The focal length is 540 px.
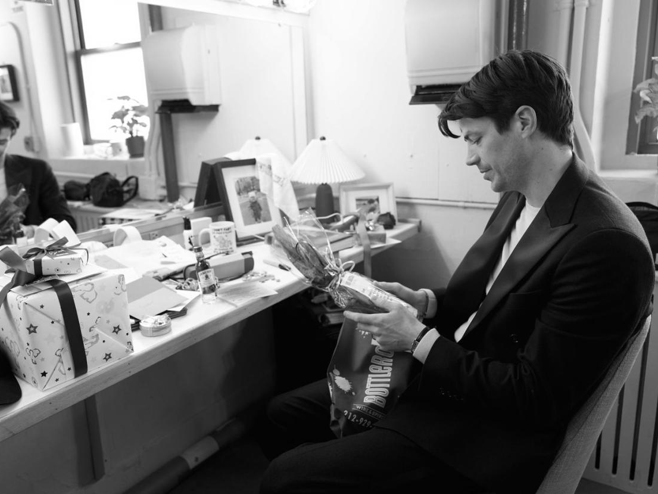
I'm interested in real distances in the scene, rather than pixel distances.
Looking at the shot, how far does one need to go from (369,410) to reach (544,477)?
15.1 inches

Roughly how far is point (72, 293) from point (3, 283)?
0.55 ft

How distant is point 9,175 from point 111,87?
527mm

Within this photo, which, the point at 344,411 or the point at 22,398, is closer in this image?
the point at 22,398

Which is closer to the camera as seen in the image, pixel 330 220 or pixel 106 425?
pixel 106 425

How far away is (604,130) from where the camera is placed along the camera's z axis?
226 cm

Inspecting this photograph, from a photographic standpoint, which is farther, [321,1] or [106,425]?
[321,1]

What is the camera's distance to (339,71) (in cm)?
258

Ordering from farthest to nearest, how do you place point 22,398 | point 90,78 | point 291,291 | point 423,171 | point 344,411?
point 423,171
point 90,78
point 291,291
point 344,411
point 22,398

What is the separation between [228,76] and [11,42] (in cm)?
90

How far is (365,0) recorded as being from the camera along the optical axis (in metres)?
2.44

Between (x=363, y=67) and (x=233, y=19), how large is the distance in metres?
0.62

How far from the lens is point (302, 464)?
45.8 inches

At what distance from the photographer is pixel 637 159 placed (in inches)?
87.2

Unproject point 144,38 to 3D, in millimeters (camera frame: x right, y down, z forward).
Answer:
(-719, -814, 2111)

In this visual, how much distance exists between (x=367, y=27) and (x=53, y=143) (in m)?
1.42

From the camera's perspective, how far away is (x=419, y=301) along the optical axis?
148 centimetres

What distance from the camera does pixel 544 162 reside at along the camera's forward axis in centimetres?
116

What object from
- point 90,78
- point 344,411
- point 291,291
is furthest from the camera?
point 90,78

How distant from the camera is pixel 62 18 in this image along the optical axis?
1.87 meters

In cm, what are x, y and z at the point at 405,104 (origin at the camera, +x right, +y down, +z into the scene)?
(34, -64, 246)

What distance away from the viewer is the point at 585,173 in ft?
3.73

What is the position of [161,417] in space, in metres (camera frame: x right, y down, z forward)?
(-0.64, 0.65, 2.06)
